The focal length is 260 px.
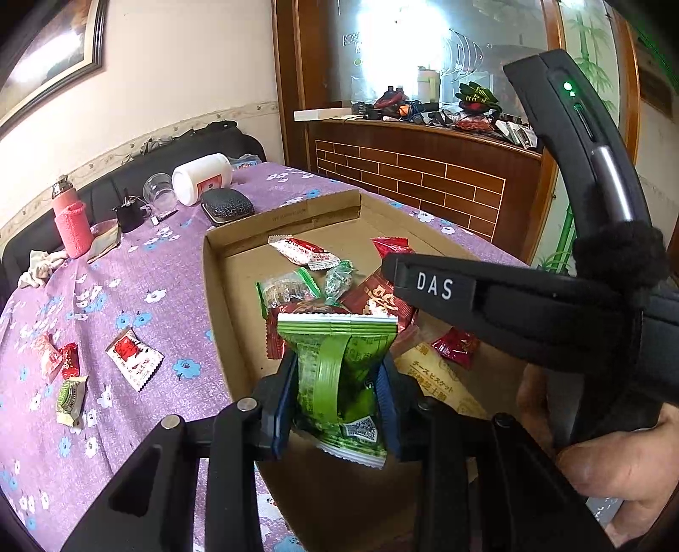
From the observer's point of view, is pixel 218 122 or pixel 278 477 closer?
pixel 278 477

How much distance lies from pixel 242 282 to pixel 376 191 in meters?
0.919

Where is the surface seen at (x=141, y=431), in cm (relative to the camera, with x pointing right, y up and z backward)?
(-13.8, -10.3, -12.3)

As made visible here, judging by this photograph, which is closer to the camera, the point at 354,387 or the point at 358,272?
the point at 354,387

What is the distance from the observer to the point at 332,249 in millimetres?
285

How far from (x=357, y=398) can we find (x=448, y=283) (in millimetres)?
64

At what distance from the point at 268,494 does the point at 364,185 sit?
113.0cm

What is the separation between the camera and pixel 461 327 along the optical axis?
0.063 meters

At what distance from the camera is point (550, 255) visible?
72.1 cm

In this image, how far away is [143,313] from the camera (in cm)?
21.5

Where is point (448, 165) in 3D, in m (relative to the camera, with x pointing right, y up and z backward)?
(0.372, 0.401, -0.749)

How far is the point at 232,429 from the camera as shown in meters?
0.064

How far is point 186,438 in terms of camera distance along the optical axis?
6.1 centimetres

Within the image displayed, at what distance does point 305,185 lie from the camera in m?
0.430

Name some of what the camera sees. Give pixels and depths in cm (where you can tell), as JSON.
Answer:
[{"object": "pink bottle", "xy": [72, 225]}, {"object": "flowered purple tablecloth", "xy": [127, 276], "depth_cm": 26.8}, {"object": "shallow cardboard box", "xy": [280, 221], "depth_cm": 30.0}, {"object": "clear cup", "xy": [159, 193]}, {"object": "black case", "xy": [227, 206], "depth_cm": 32.6}, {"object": "cluttered wooden counter", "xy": [425, 170], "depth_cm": 82.3}]

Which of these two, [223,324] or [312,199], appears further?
[312,199]

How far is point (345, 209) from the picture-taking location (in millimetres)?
333

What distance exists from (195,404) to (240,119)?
182.5cm
